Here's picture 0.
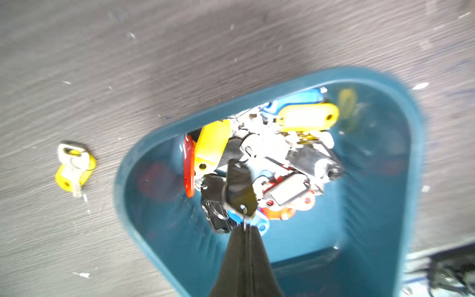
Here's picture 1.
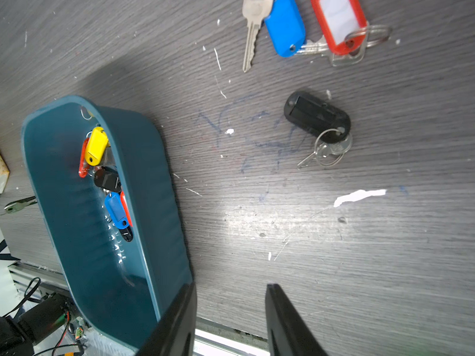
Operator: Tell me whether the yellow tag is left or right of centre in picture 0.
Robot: Left.
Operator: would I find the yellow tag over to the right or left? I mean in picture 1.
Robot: Left.
